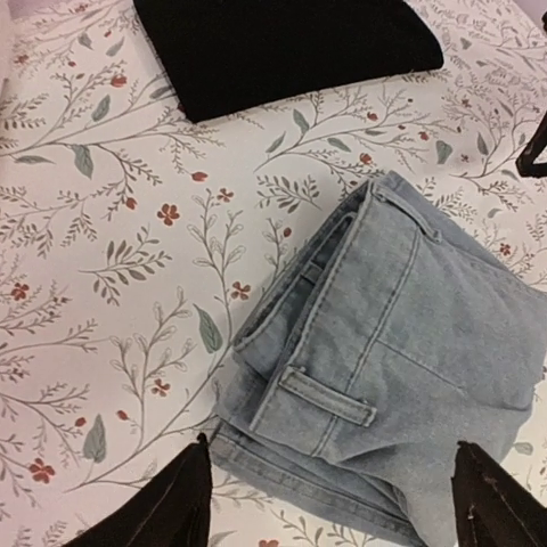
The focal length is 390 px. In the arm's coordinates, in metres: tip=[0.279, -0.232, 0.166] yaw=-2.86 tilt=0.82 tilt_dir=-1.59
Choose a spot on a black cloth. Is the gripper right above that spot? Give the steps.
Black cloth: at (235, 56)
Where the gripper would land: (267, 427)
Offset right in the picture ~ -0.047 m
Offset up in the picture ~ 0.300 m
Picture right, in the arm's axes = (cos(yaw), sin(yaw)) = (cos(-2.86), sin(-2.86)) = (-0.961, -0.278)
Picture up, in the arm's axes = (-sin(yaw), cos(yaw)) = (0.278, -0.961)
Move = offset right * picture right + offset up * picture up = -0.047 * (-0.961, -0.278) + 0.300 * (0.278, -0.961) = (0.129, -0.275) m
New position = tip + move = (0.279, -0.232) + (0.129, -0.275) = (0.408, -0.507) m
Length of the move = sqrt(0.129**2 + (-0.275)**2) = 0.304 m
Lined up (within 0.02 m)? 0.304 >= 0.02, so no
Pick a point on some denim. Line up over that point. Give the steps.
Denim: at (394, 347)
Where the gripper would land: (267, 427)
Offset right in the picture ~ 0.073 m
Offset up in the picture ~ 0.048 m
Picture right, in the arm's axes = (cos(yaw), sin(yaw)) = (cos(-2.86), sin(-2.86)) = (-0.961, -0.278)
Picture up, in the arm's axes = (-sin(yaw), cos(yaw)) = (0.278, -0.961)
Move = offset right * picture right + offset up * picture up = 0.073 * (-0.961, -0.278) + 0.048 * (0.278, -0.961) = (-0.057, -0.066) m
New position = tip + move = (0.279, -0.232) + (-0.057, -0.066) = (0.222, -0.298) m
Length of the move = sqrt((-0.057)**2 + (-0.066)**2) = 0.087 m
Lined up to begin with (within 0.02 m)? 0.087 >= 0.02, so no
